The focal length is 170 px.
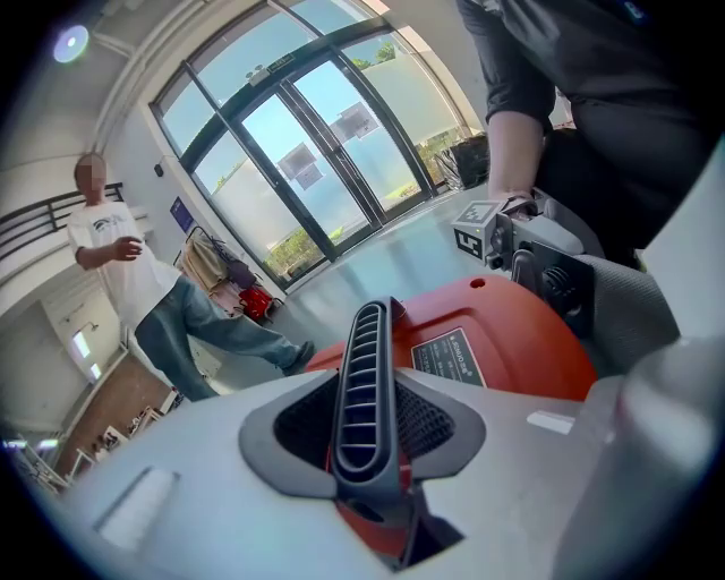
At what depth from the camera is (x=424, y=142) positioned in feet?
5.64

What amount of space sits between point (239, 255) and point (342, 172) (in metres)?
1.60

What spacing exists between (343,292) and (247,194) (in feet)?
6.37

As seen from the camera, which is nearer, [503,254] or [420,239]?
[503,254]

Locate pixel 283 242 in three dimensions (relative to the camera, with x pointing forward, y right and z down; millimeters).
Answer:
(2225, -1095, -624)

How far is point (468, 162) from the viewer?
144.1cm

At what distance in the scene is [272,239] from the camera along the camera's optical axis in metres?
2.18

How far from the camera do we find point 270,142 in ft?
5.20

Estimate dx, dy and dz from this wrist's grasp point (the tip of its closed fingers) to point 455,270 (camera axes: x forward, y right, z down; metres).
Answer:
(0.716, 0.480, -0.145)

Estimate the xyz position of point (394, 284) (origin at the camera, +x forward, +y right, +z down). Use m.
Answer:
(1.052, 0.202, -0.017)

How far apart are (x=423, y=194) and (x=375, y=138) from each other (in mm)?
937

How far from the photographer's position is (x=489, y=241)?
0.20 m

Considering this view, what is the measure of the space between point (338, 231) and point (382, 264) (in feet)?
3.70

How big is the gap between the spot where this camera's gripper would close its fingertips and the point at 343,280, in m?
1.51

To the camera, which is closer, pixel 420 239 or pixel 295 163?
pixel 420 239

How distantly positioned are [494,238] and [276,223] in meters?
2.45

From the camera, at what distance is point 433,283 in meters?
0.85

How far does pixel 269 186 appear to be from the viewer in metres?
1.85

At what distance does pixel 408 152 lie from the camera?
1790mm

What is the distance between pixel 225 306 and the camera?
1.83 metres

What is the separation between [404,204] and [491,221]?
87.13 inches

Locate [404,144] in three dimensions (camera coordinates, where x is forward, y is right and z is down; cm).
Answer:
(173.7, 53.2, -179.3)

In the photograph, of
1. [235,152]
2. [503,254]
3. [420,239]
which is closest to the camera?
[503,254]

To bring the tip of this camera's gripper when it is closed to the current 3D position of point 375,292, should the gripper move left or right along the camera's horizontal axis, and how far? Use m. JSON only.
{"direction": "right", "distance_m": 0.078}

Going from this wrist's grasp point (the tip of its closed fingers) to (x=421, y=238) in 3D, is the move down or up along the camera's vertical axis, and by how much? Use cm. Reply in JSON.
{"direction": "up", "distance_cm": 45.6}

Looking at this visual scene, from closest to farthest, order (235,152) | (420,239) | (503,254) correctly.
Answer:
(503,254)
(420,239)
(235,152)
